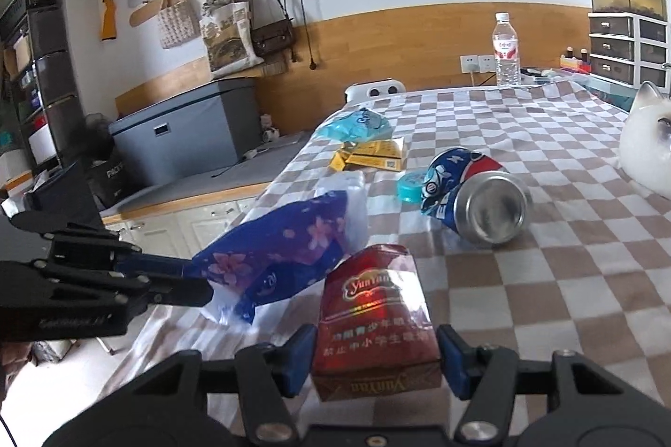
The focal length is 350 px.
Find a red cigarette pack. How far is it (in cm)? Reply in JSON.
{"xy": [376, 318], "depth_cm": 13.1}
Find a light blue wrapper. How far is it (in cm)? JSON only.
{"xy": [358, 125], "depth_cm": 45.7}
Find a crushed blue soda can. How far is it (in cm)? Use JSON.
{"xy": [474, 199], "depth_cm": 24.6}
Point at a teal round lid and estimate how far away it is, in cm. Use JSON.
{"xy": [410, 187], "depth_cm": 34.5}
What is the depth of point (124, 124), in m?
1.288
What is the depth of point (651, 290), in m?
0.187
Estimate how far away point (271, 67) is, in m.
1.464
